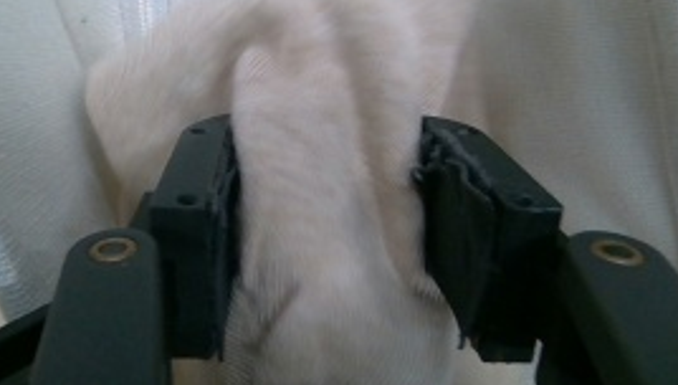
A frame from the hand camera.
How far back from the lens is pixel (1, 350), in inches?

2.4in

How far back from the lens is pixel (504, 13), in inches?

4.8in

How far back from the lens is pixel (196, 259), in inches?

3.0in

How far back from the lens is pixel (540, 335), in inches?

3.3in

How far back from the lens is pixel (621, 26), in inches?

3.8in

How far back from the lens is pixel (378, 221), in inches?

4.1in

